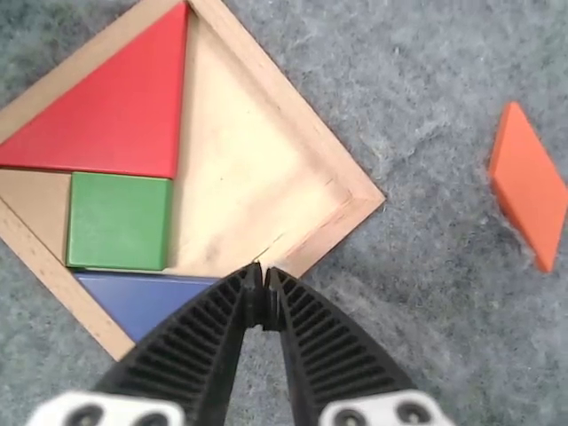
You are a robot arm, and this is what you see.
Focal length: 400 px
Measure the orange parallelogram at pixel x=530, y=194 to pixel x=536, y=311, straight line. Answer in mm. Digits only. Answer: 53
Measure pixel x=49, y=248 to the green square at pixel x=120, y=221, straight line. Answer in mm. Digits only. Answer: 29
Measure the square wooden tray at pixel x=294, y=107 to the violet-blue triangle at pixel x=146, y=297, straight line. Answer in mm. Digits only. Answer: 97
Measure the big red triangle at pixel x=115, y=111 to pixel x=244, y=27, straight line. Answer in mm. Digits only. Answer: 63
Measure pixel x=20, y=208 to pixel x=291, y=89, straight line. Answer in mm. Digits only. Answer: 117
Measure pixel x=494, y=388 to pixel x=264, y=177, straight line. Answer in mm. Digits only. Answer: 138
